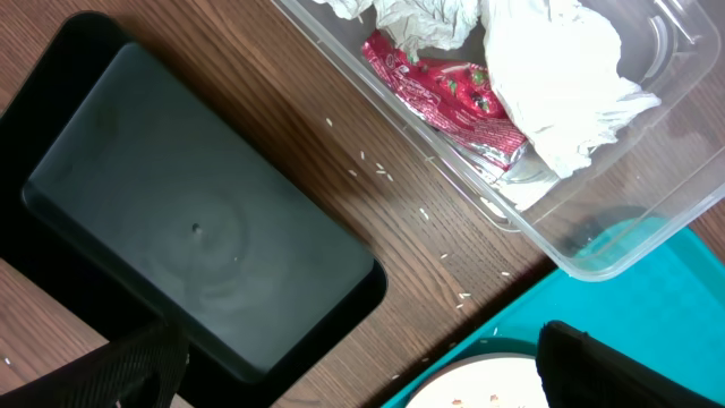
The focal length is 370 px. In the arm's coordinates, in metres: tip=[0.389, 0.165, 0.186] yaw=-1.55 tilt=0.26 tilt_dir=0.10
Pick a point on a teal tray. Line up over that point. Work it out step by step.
Teal tray: pixel (650, 312)
Spot straight below the gripper: (367, 200)
Gap right in the image ≈ 0.227 m
Gap up in the image ≈ -0.087 m
Image right, in the arm's axes = (cos(yaw), sin(yaw)) = (cos(-1.55), sin(-1.55)) = (0.021, -1.000)
Image up, in the arm's axes = (-sin(yaw), cos(yaw)) = (1.000, 0.021)
Move = gap right × image right + gap up × image up = 0.227 × (0.021, -1.000) + (-0.087) × (1.000, 0.021) = (-0.082, -0.229) m
Goal = tip + move = (0.389, 0.165) + (-0.082, -0.229) = (0.307, -0.064) m
Distance to move = √((-0.082)² + (-0.229)²) = 0.243 m
Already lined up (within 0.02 m)? 0.243 ≥ 0.02, so no
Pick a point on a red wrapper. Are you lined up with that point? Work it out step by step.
Red wrapper: pixel (442, 88)
Spot straight below the gripper: (367, 200)
Gap right in the image ≈ 0.048 m
Gap up in the image ≈ 0.079 m
Image right, in the arm's axes = (cos(yaw), sin(yaw)) = (cos(-1.55), sin(-1.55)) = (0.021, -1.000)
Image up, in the arm's axes = (-sin(yaw), cos(yaw)) = (1.000, 0.021)
Move = gap right × image right + gap up × image up = 0.048 × (0.021, -1.000) + 0.079 × (1.000, 0.021) = (0.080, -0.046) m
Goal = tip + move = (0.389, 0.165) + (0.080, -0.046) = (0.469, 0.119) m
Distance to move = √(0.080² + (-0.046)²) = 0.092 m
Lined up (within 0.02 m)? 0.092 ≥ 0.02, so no
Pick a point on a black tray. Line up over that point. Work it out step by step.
Black tray: pixel (111, 298)
Spot straight below the gripper: (367, 200)
Gap right in the image ≈ -0.210 m
Gap up in the image ≈ -0.084 m
Image right, in the arm's axes = (cos(yaw), sin(yaw)) = (cos(-1.55), sin(-1.55)) = (0.021, -1.000)
Image up, in the arm's axes = (-sin(yaw), cos(yaw)) = (1.000, 0.021)
Move = gap right × image right + gap up × image up = -0.210 × (0.021, -1.000) + (-0.084) × (1.000, 0.021) = (-0.088, 0.208) m
Goal = tip + move = (0.389, 0.165) + (-0.088, 0.208) = (0.301, 0.373) m
Distance to move = √((-0.088)² + 0.208²) = 0.226 m
Already lined up (within 0.02 m)? 0.226 ≥ 0.02, so no
